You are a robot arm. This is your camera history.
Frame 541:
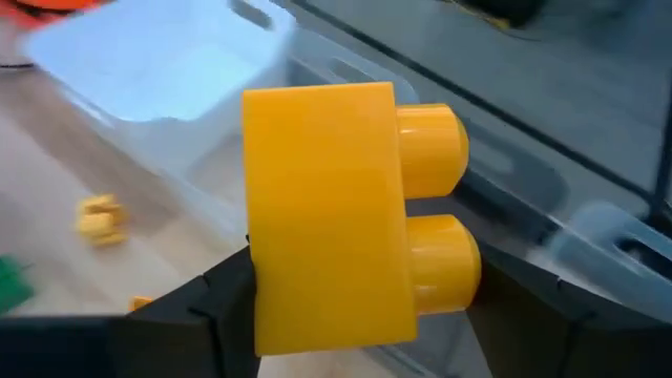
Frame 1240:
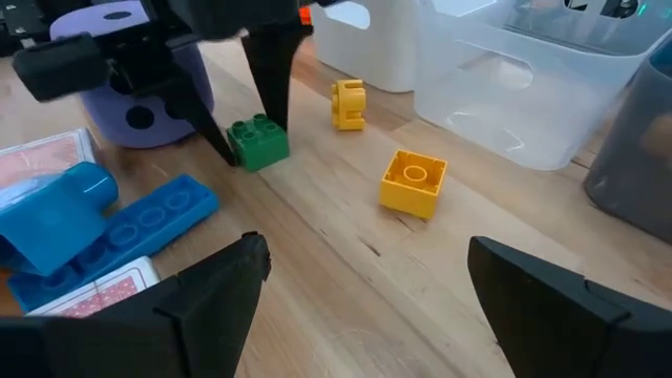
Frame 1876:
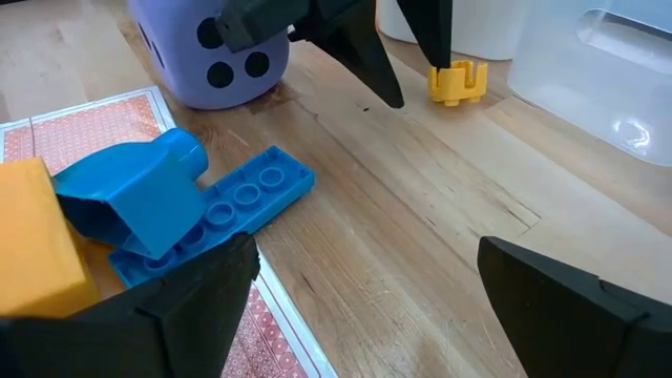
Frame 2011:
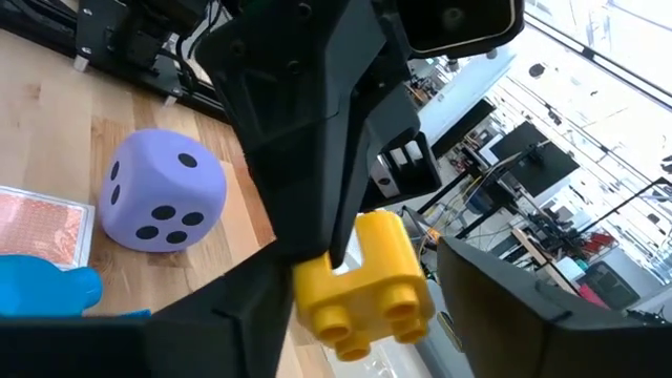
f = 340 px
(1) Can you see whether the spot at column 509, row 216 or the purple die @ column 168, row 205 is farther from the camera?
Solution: The spot at column 509, row 216.
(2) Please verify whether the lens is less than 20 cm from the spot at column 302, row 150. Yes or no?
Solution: Yes.
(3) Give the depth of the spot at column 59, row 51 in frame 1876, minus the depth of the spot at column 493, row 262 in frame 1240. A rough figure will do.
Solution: 19 cm.
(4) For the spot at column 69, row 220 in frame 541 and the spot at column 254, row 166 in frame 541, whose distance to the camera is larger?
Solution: The spot at column 69, row 220 in frame 541.
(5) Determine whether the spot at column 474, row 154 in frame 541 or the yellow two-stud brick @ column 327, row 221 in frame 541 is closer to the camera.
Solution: The yellow two-stud brick @ column 327, row 221 in frame 541.
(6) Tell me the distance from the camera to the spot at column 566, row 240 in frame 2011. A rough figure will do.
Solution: Around 292 cm.
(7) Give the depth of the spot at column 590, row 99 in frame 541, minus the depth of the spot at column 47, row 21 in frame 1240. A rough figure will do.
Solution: 158 cm.
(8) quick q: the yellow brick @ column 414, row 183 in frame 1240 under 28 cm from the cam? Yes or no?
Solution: Yes.
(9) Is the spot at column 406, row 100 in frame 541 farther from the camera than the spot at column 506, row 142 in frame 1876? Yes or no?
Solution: Yes.
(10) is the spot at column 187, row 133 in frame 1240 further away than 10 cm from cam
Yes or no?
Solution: Yes.
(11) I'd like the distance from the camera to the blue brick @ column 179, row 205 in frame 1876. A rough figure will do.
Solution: Around 14 cm.
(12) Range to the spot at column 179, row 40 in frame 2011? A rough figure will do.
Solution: Around 49 cm.
